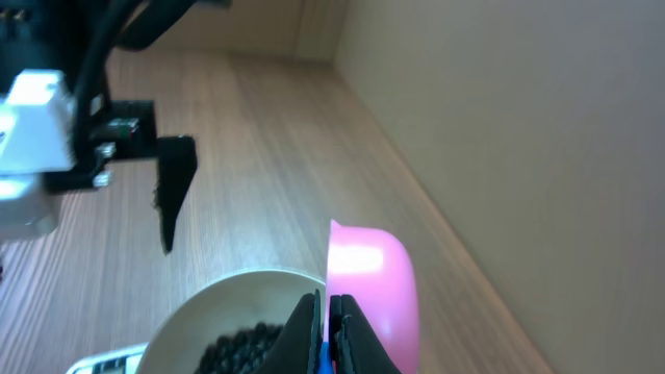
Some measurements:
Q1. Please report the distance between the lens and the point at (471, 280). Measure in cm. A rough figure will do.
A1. ~46cm.

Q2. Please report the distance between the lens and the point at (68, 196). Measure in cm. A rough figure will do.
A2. ~40cm.

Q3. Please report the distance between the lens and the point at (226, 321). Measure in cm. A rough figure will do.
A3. ~28cm.

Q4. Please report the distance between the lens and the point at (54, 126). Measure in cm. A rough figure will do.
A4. ~13cm.

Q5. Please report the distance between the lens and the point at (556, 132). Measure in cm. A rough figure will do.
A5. ~38cm.

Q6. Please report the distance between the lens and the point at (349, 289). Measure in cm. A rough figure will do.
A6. ~11cm.

